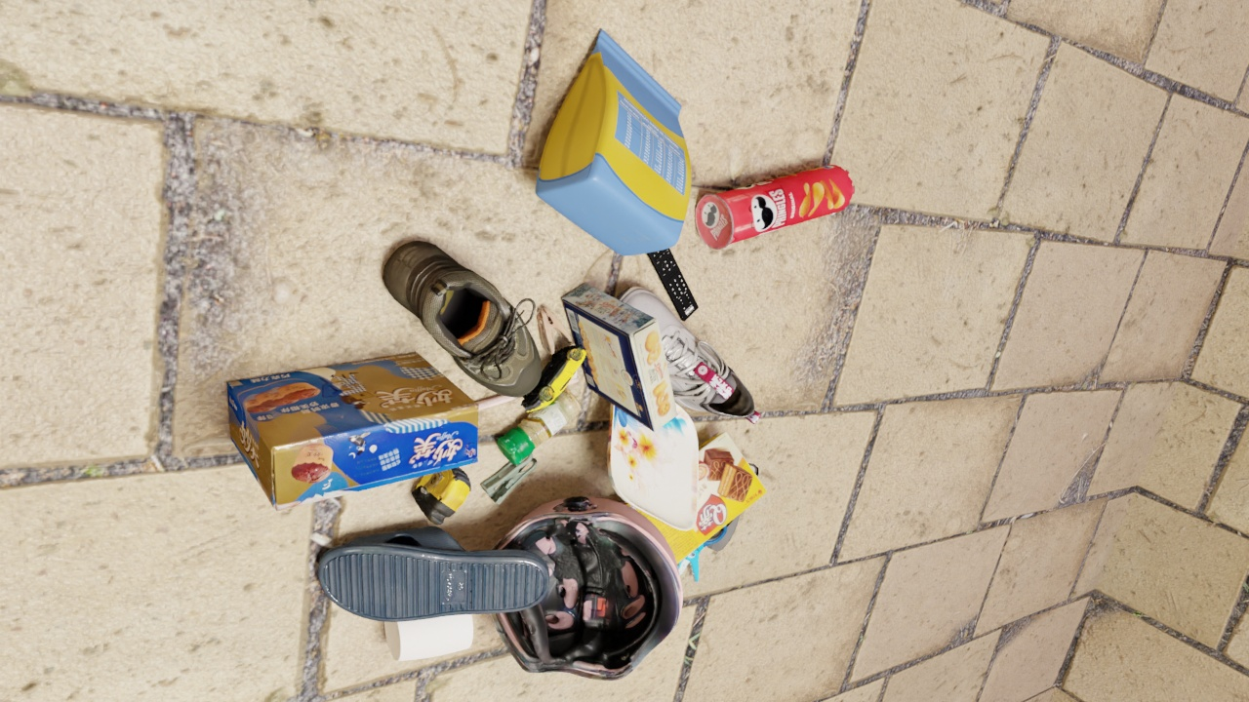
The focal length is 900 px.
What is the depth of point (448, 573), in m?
1.018
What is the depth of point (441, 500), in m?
1.026
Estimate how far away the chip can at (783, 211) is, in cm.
120.5
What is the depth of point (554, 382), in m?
1.069
